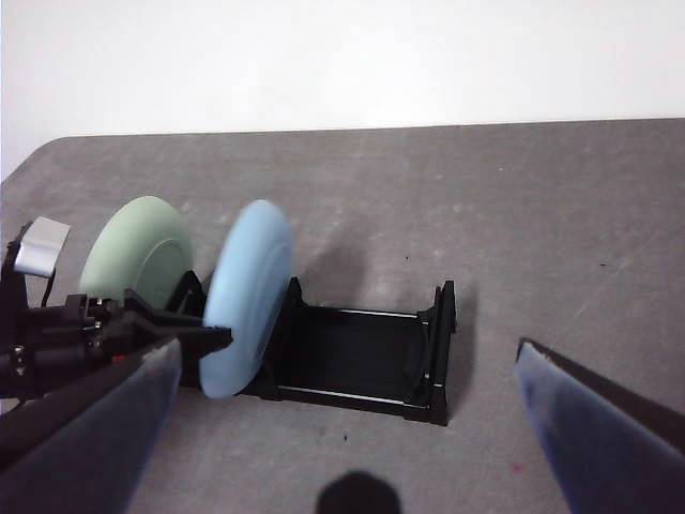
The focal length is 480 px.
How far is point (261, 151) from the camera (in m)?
0.840
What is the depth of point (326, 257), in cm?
64.7
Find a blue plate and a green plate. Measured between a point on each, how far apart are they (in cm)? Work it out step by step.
Blue plate: at (250, 277), depth ≈ 40.2 cm
Green plate: at (141, 252), depth ≈ 46.8 cm
Gap across the image ≈ 12.1 cm
Depth gap = 46.8 − 40.2 = 6.6 cm
Straight-line distance = √(gap across the image² + depth gap²) = √(12.1² + 6.6²) = 13.8 cm
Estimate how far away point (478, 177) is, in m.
0.699
